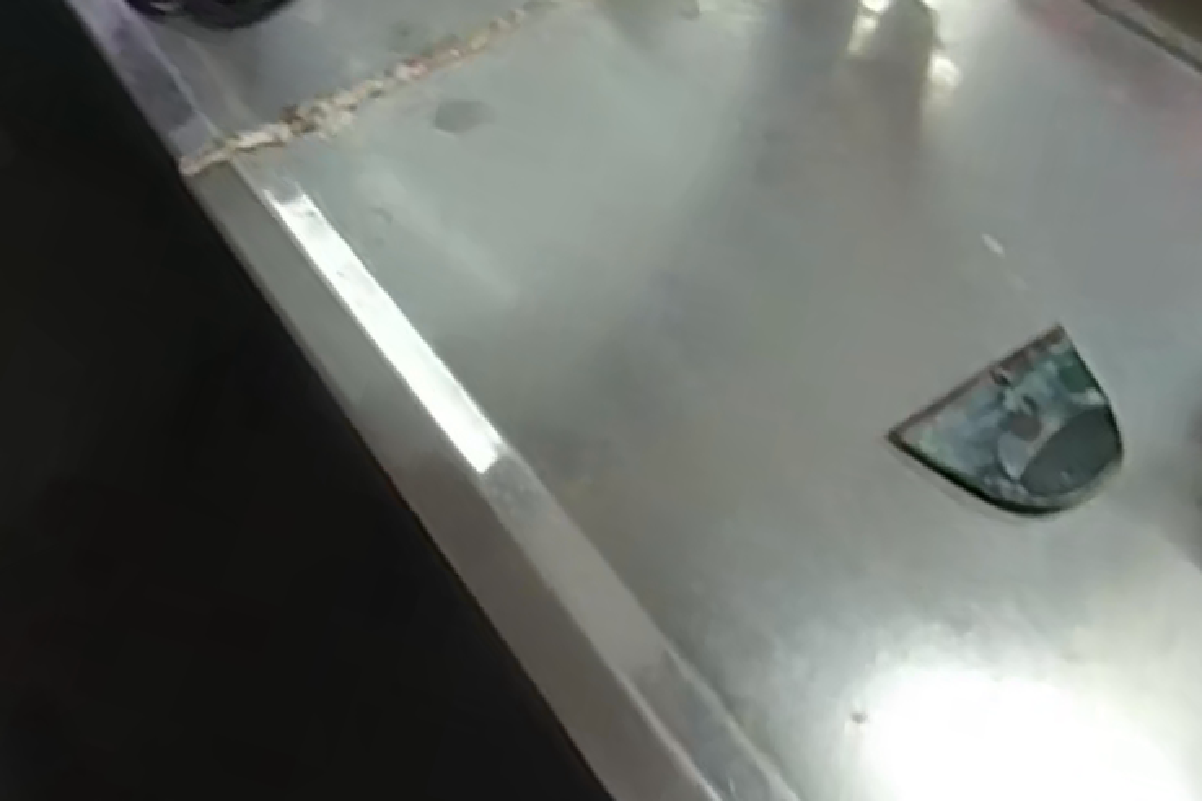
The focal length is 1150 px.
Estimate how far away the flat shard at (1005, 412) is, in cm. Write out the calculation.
Opposite edges: (901, 451), (1072, 341)
True span ≈ 7.5 cm
Span in the image = √((1072 − 901)² + (451 − 341)²) = 203 px
Distance = focal length × true span / span in the image = 1150 × 7.5 / 203 = 42.5 cm
